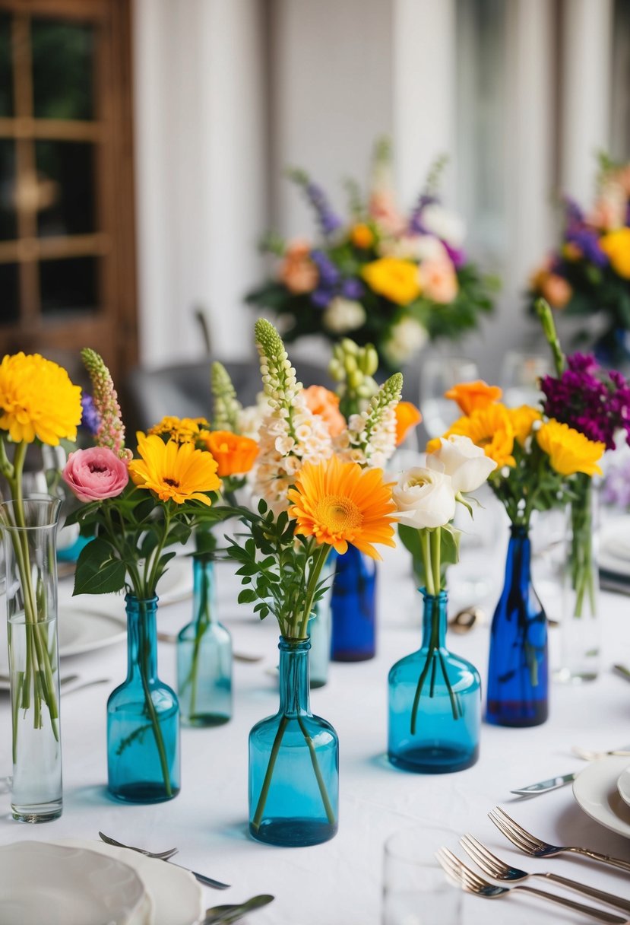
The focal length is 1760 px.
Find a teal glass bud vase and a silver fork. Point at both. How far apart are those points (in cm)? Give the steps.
Teal glass bud vase: at (294, 764), depth: about 127.4 cm
Silver fork: at (194, 872), depth: about 125.1 cm
Difference in the image plane: about 10.1 cm
Depth difference = 127.4 - 125.1 = 2.3 cm
Straight-line distance = sqrt(difference in the image plane^2 + depth difference^2) = sqrt(10.1^2 + 2.3^2) = 10.4 cm
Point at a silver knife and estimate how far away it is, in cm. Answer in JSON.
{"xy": [545, 785], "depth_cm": 137.5}
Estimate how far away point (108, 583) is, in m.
1.31
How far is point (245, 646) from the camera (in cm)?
170.0
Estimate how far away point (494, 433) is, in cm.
145.6
